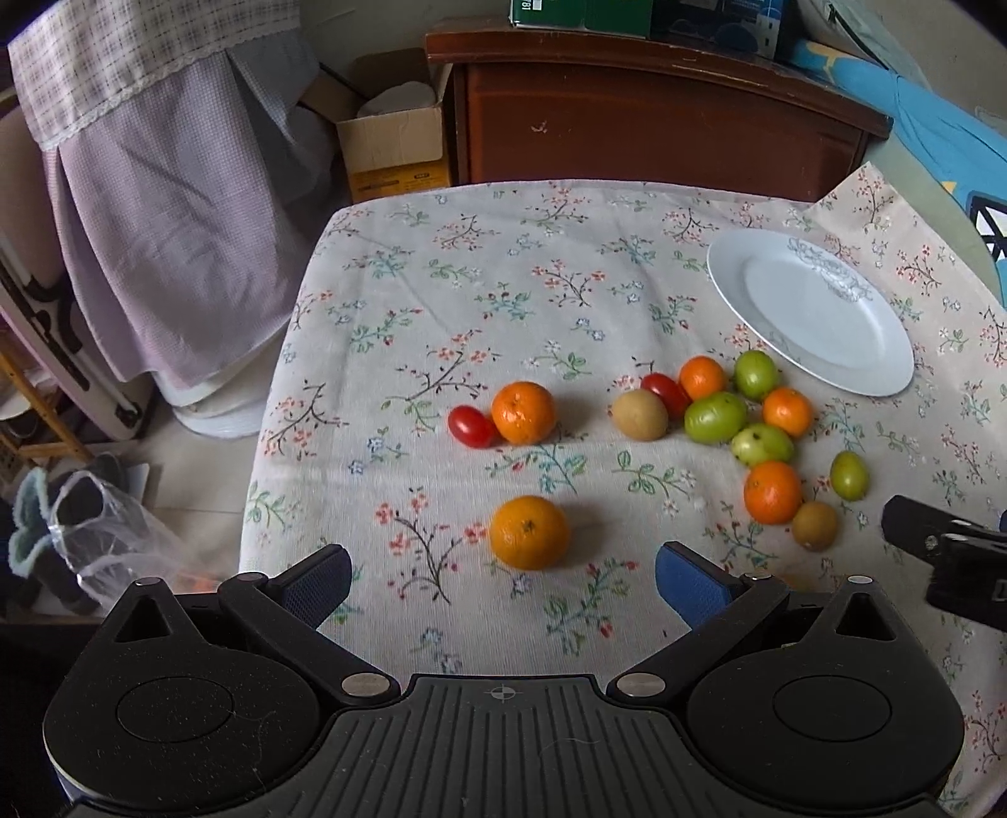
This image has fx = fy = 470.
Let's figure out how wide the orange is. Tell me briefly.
Maybe 1.4 inches.
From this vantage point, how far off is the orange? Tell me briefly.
Maybe 7.6 inches.
